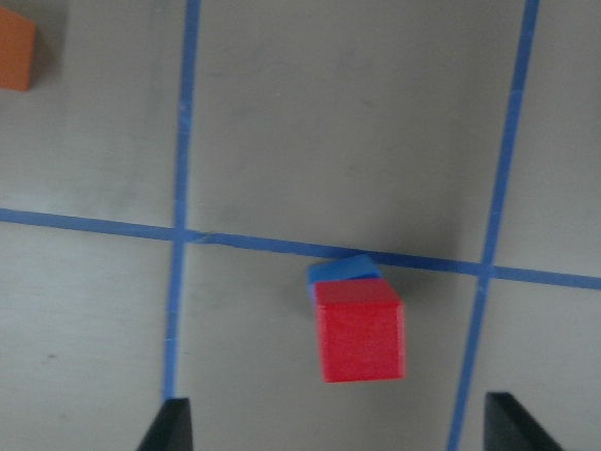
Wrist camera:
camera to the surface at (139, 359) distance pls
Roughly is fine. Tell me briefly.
Depth: 379 millimeters.

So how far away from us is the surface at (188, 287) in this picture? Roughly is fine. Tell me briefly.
370 millimeters or so.

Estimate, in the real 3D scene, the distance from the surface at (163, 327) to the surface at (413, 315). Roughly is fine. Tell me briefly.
Close to 196 millimeters.

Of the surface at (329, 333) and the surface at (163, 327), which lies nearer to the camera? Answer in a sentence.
It's the surface at (329, 333).

